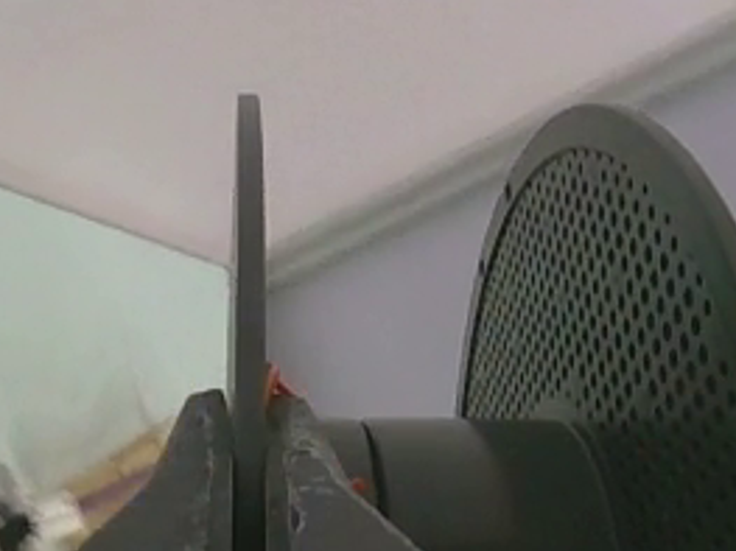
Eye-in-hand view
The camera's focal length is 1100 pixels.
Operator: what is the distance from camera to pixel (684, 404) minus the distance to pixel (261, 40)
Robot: -59.7 cm.
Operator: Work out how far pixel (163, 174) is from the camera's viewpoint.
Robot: 88.1 cm.
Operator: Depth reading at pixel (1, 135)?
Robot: 75.1 cm.
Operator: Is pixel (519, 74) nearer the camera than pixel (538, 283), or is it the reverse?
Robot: Pixel (538, 283).
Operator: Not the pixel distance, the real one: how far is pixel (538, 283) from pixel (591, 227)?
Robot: 2.4 cm.
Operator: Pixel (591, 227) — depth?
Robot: 19.7 cm.
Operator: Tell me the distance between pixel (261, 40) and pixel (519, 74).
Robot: 26.3 cm.
